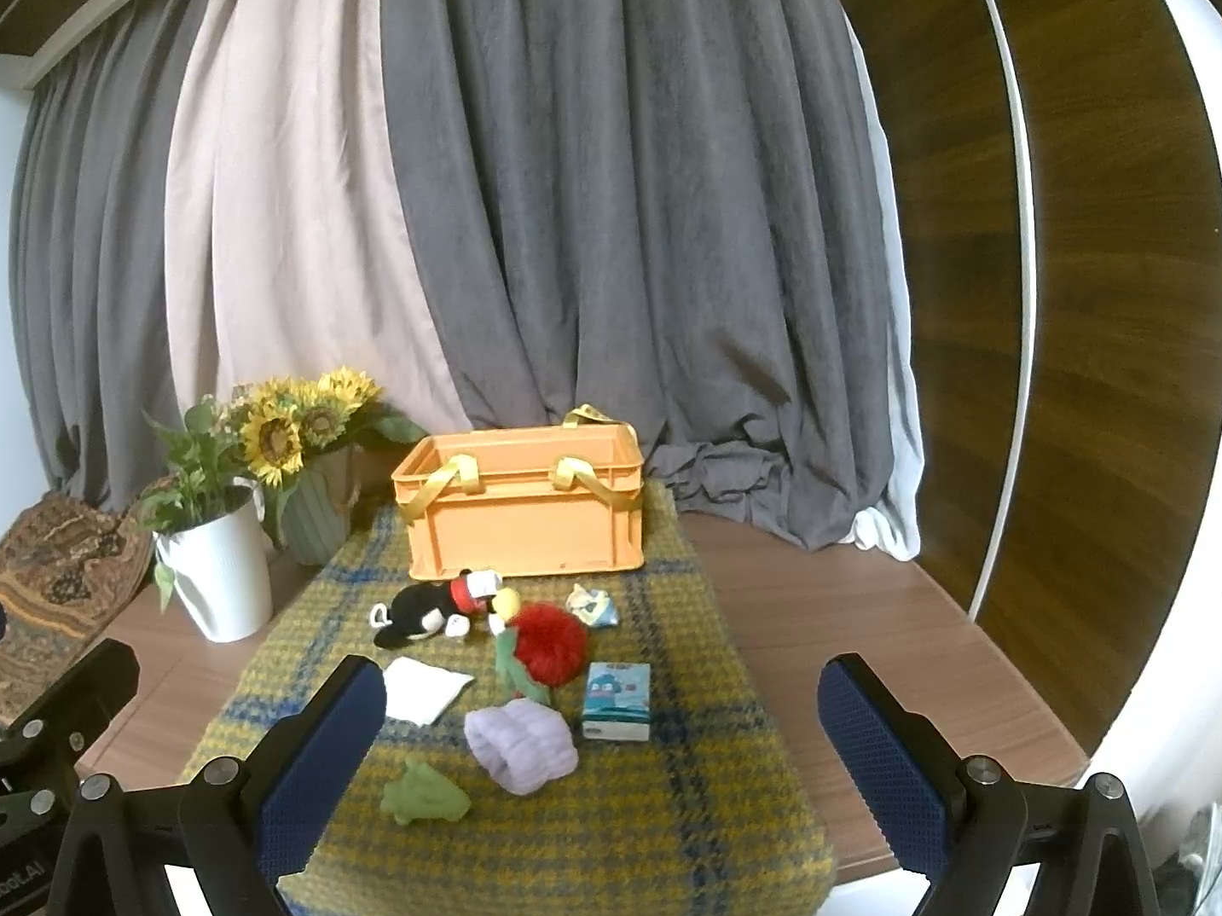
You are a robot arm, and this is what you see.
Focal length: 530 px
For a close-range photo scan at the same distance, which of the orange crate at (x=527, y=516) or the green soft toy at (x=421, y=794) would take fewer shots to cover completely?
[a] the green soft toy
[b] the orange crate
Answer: a
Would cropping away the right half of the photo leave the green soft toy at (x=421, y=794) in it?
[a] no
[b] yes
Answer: b
